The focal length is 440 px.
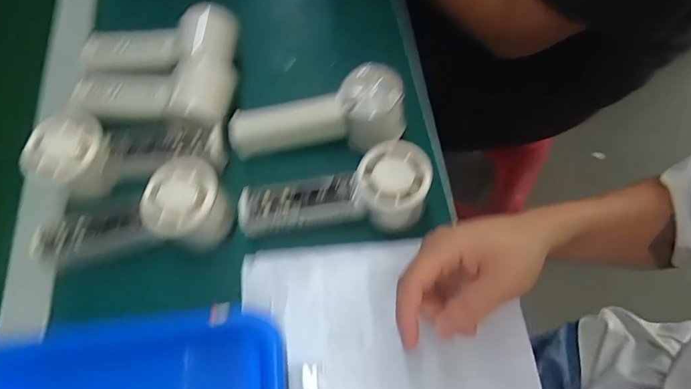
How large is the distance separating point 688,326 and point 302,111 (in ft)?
1.576

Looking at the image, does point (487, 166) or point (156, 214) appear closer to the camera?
point (156, 214)

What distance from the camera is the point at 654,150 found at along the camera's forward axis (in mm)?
1588

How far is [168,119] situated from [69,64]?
0.241m

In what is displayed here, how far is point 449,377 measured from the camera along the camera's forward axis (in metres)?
0.324

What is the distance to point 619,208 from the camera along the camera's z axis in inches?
14.59

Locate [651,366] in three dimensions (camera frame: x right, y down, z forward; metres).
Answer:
(0.305, 0.172, 0.439)

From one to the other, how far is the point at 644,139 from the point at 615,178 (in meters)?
0.171

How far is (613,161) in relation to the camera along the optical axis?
5.323 ft

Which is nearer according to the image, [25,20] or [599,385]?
[599,385]

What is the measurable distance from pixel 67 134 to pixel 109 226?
89 mm

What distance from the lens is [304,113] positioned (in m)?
0.383

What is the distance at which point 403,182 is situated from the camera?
0.342 meters

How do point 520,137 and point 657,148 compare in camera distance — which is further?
point 657,148

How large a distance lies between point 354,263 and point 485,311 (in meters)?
0.122

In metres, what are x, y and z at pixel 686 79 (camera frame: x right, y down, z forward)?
(1.068, -0.359, 1.378)

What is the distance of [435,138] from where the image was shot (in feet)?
1.387

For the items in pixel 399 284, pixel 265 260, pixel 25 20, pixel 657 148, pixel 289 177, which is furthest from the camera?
pixel 657 148

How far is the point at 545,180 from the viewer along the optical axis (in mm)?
1707

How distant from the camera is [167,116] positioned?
15.37 inches

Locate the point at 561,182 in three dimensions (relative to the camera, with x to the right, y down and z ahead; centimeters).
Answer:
(84.0, -4.8, 171.3)

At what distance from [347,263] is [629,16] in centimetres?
50.3

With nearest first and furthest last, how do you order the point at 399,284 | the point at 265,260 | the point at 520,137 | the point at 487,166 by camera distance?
the point at 399,284, the point at 265,260, the point at 520,137, the point at 487,166
